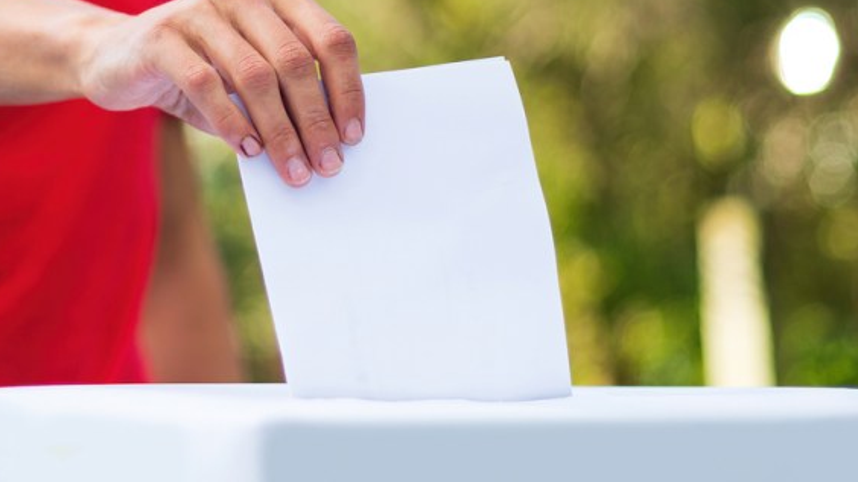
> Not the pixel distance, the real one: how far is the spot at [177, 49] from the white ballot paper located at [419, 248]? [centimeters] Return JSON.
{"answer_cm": 15.3}
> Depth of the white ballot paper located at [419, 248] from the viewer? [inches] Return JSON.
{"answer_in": 50.0}
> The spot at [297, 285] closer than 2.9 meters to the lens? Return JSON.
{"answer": true}
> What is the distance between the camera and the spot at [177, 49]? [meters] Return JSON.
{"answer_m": 1.231}
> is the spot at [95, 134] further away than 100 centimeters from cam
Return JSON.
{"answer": true}
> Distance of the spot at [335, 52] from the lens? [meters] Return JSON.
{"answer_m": 1.225}
